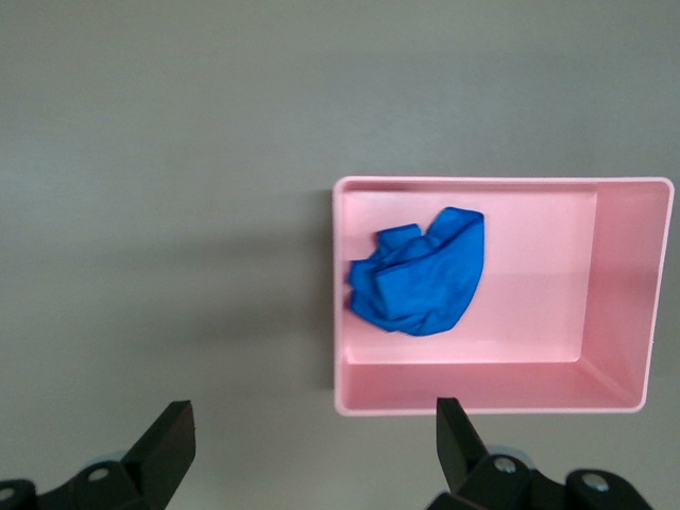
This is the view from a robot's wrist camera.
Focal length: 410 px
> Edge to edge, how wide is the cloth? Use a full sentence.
Width-wise, the cloth comes in at 6 inches.
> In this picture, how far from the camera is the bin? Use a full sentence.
The bin is at a depth of 17 inches.
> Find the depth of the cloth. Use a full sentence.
From the viewpoint of this photo, the cloth is 18 inches away.
